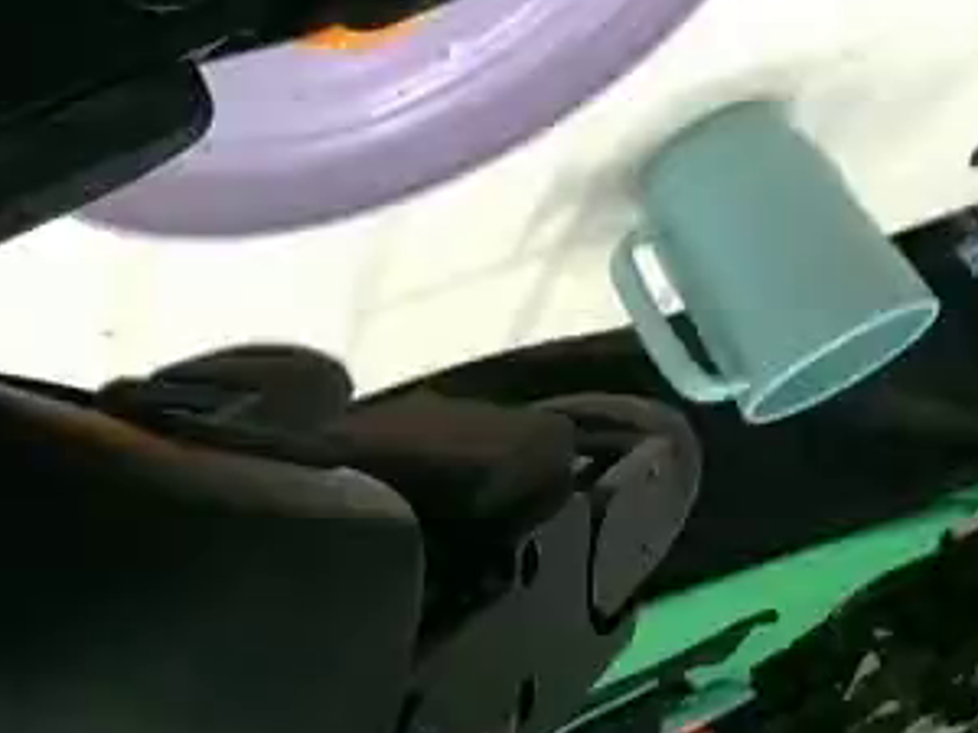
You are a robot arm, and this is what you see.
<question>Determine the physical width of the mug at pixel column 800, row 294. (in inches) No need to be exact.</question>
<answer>I'd put it at 4 inches.</answer>
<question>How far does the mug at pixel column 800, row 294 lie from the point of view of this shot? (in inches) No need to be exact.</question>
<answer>Maybe 17 inches.</answer>
